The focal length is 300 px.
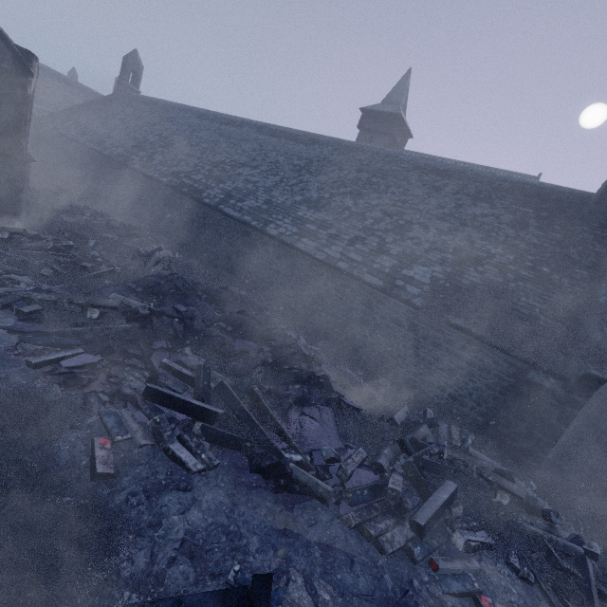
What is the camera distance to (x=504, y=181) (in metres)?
13.4

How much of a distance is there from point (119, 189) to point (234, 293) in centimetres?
1592

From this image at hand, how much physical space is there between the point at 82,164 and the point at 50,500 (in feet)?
92.5

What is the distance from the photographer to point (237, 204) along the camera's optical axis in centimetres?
1478

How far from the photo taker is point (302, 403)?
6.62 meters

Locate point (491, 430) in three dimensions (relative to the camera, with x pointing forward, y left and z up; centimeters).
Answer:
(828, -514, -345)

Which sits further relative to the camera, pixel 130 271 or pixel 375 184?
pixel 375 184

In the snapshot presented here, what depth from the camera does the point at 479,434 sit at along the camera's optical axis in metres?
8.54

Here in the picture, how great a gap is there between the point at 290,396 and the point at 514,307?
730cm

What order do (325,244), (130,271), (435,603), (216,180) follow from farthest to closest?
(216,180) > (325,244) > (130,271) > (435,603)

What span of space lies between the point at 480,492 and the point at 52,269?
1135cm

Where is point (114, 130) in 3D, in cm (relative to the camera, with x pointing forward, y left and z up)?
(2448, 1526, 1396)

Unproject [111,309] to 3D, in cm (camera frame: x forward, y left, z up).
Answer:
(698, 441, -14)

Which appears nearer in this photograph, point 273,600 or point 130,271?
point 273,600

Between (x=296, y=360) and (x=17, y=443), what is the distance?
5147 millimetres

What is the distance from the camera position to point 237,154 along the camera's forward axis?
1898cm

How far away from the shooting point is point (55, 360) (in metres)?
5.36

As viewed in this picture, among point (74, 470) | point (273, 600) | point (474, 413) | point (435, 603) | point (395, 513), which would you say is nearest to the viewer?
point (273, 600)

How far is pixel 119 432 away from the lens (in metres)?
4.55

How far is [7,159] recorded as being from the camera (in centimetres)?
973

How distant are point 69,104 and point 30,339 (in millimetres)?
48586

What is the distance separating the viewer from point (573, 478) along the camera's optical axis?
855 cm

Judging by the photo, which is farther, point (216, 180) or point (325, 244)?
point (216, 180)
